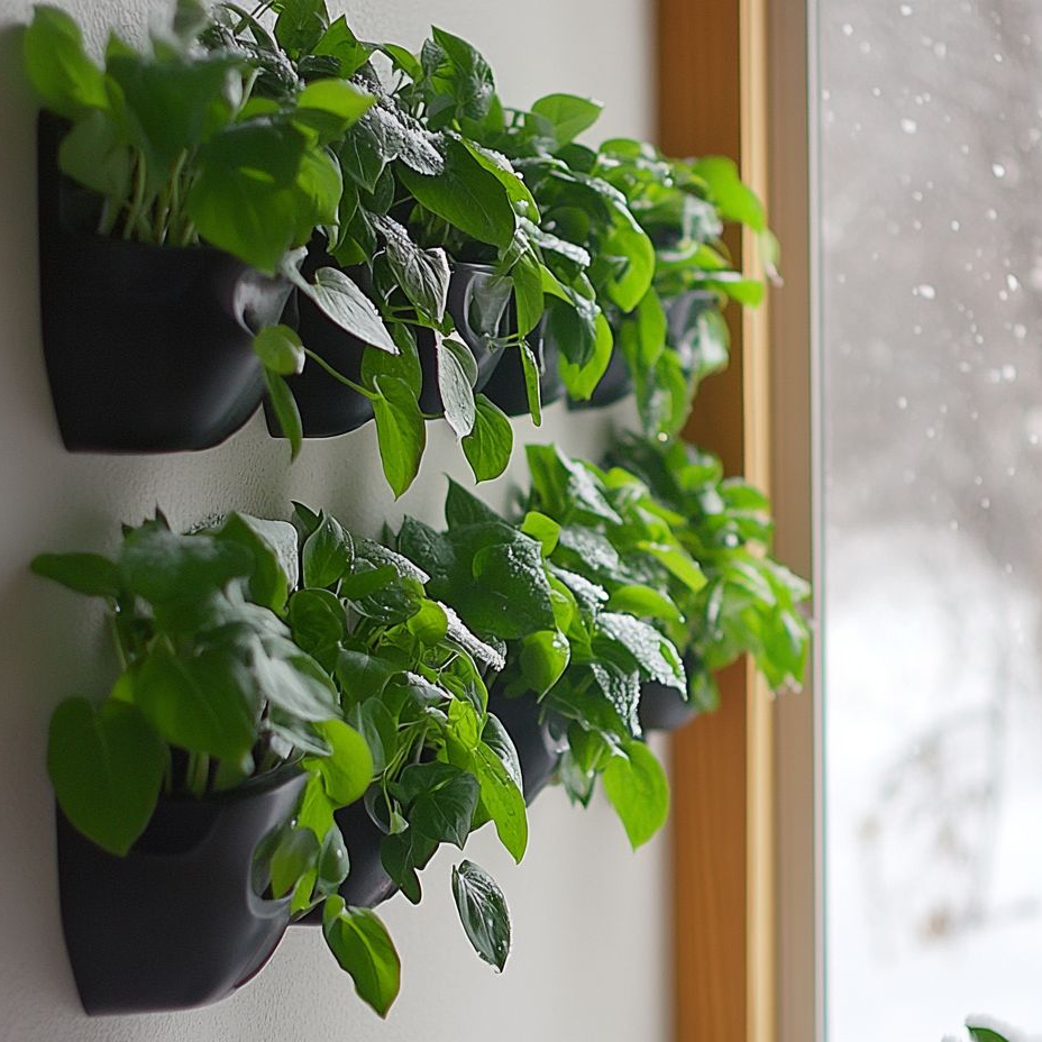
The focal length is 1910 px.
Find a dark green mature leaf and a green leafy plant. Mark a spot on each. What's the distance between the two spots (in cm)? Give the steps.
Dark green mature leaf: at (488, 778), depth ≈ 116.5 cm
Green leafy plant: at (215, 713), depth ≈ 96.7 cm
Gap in the image plane ≈ 13.7 cm
Depth gap = 116.5 − 96.7 = 19.8 cm
Straight-line distance = √(gap in the image plane² + depth gap²) = √(13.7² + 19.8²) = 24.1 cm
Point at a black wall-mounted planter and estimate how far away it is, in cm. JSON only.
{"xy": [143, 329], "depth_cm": 102.2}
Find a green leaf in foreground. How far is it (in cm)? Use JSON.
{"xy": [106, 769], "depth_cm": 99.2}
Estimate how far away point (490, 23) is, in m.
1.506
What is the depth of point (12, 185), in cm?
103.0
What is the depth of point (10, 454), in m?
1.030
